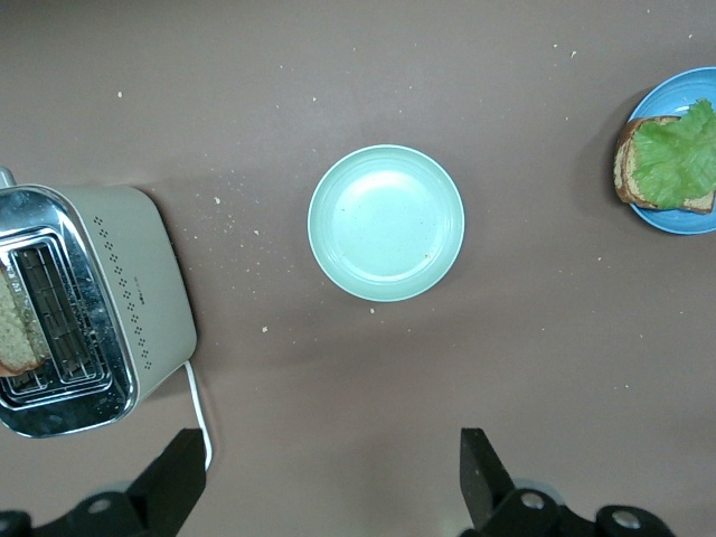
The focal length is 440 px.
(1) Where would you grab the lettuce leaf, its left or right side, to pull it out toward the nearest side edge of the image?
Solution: right
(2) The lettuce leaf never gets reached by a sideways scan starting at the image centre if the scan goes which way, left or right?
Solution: left
